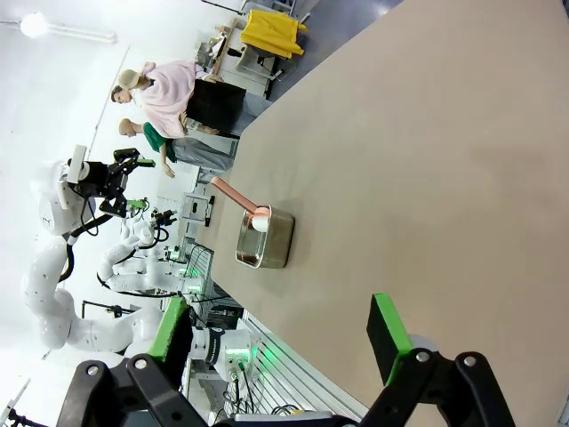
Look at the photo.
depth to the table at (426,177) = 0.34 m.
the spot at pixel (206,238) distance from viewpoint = 2.61 m.
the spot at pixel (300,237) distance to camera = 0.59 m.
